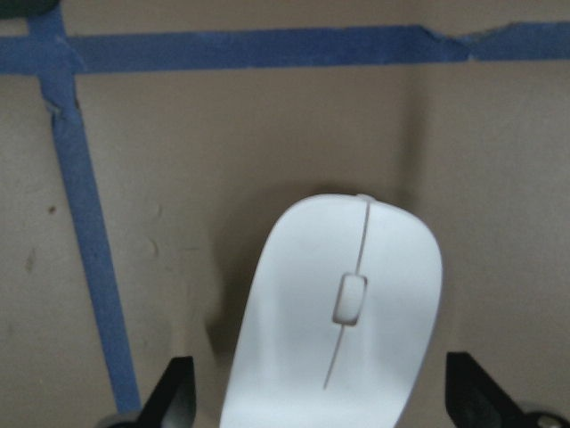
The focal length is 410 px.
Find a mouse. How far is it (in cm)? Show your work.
Position in the image: (339, 320)
Edges: (248, 300), (428, 343)
Size in pixels = sqrt((428 - 248)**2 + (343 - 300)**2) = 185 px
Real size ~ 5.7 cm
Depth = focal length * real size / size in pixels = 410 * 5.7 / 185 = 12.6 cm
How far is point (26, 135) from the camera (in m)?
0.121
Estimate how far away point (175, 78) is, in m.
0.116
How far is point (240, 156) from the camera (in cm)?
12.4
